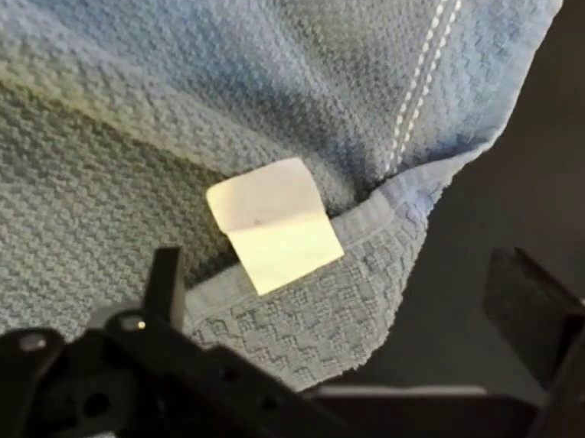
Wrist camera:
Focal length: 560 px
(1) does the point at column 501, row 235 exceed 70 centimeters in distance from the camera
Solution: no
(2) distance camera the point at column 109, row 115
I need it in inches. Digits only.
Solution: 7
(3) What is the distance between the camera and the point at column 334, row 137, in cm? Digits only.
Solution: 23
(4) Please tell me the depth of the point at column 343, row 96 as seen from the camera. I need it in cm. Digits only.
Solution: 22
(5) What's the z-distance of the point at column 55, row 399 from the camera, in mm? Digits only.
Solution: 103
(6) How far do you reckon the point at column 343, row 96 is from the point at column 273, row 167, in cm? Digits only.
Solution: 5
